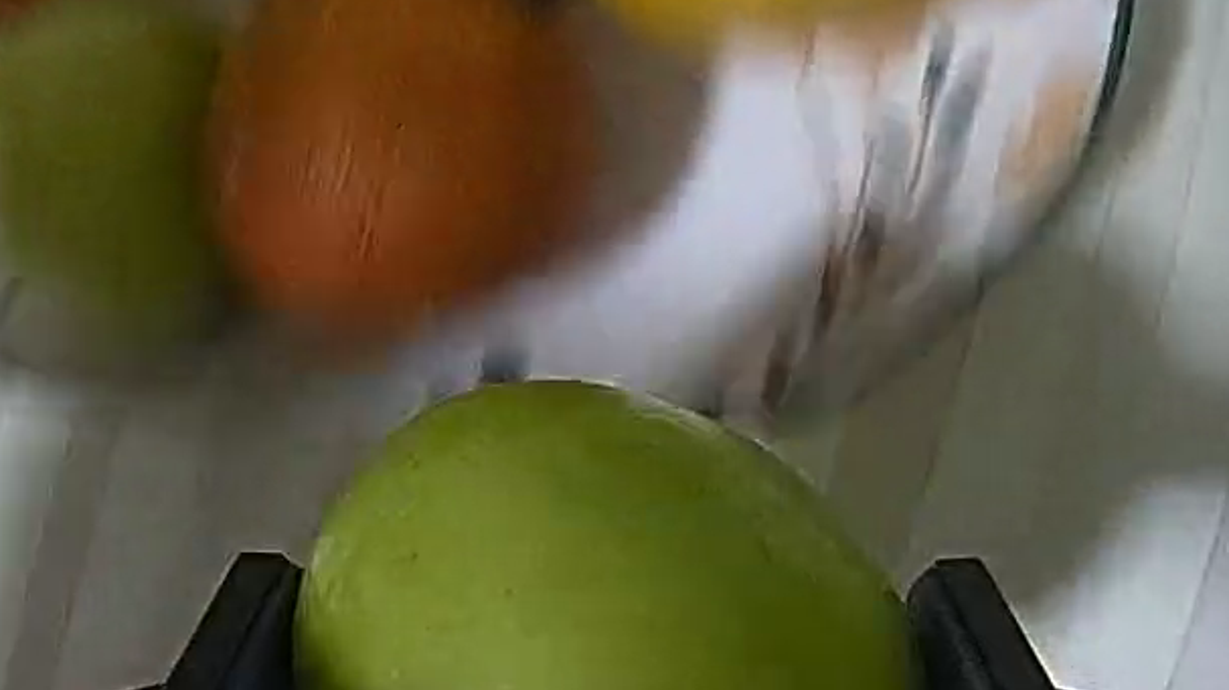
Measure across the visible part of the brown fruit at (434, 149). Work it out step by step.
Real span ≈ 5.4 cm
Endpoints: (209, 149), (592, 149)
Apparent span = 592 − 209 = 383 px
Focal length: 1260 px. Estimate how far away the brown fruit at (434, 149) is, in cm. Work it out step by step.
Distance = focal length × real span ÷ apparent span = 1260 × 5.4 ÷ 383 = 17.8 cm
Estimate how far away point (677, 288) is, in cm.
18.8
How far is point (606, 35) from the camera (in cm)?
20.3
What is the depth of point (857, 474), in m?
0.18
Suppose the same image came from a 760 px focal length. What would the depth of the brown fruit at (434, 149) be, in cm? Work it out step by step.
Distance = focal length × real span ÷ apparent span = 760 × 5.4 ÷ 383 = 10.7 cm
